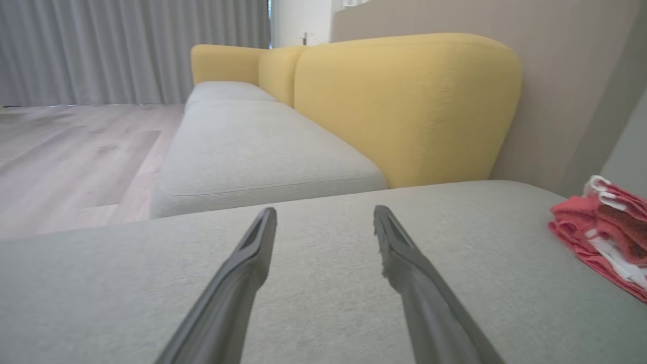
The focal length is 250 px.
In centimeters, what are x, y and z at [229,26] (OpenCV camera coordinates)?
(-117.8, -209.4, 302.6)

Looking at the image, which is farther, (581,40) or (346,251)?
(581,40)

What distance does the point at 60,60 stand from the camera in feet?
8.31

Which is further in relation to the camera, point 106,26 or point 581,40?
point 106,26

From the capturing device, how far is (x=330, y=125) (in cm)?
104.3

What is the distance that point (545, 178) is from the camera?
0.64 m

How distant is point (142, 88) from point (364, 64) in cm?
331.4

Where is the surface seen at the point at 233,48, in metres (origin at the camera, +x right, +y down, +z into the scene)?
(-0.894, -1.442, 2.426)

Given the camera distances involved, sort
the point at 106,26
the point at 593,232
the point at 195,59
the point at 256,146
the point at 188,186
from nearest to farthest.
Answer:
1. the point at 593,232
2. the point at 188,186
3. the point at 256,146
4. the point at 195,59
5. the point at 106,26

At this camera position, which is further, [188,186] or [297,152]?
[297,152]

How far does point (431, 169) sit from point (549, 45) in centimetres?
42.6

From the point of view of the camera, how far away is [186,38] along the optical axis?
2.91m

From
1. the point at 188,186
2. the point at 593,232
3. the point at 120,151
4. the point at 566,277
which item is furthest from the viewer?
the point at 120,151

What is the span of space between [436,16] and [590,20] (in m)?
0.50

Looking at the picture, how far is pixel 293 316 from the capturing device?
0.691 ft

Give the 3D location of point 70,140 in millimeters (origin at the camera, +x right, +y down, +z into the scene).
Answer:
(-1799, -376, 1669)

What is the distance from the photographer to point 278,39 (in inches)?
111.98

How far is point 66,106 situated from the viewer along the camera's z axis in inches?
104.76

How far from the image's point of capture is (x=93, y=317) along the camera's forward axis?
19.8cm

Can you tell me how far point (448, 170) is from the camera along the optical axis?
0.65 meters

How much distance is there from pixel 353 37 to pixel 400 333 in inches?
62.54

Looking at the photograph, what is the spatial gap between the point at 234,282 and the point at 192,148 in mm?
670

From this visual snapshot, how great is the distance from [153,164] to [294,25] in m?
1.79
